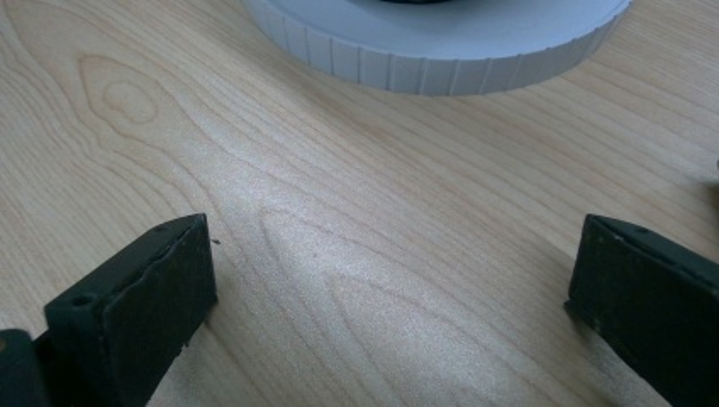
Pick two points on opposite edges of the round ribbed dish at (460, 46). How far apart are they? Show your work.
Real size ≈ 11.0 cm
Edges: (284, 47), (596, 47)
Apparent size = 596 - 284 = 312 px
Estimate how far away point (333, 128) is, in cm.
12.0
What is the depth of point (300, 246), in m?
0.10
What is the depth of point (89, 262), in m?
0.10
